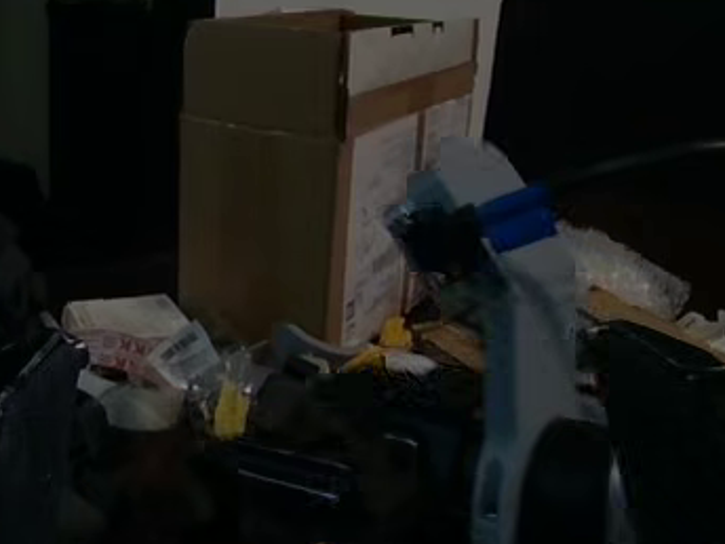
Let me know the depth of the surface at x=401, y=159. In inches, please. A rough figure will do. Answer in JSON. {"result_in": 23}
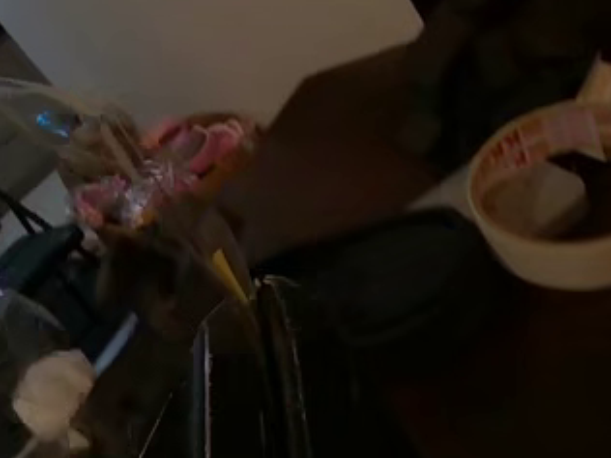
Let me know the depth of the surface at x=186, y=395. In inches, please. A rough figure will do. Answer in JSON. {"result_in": 3}
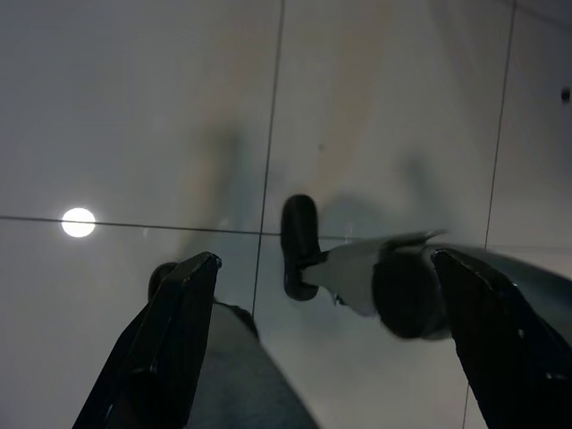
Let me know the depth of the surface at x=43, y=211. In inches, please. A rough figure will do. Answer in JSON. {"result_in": 20}
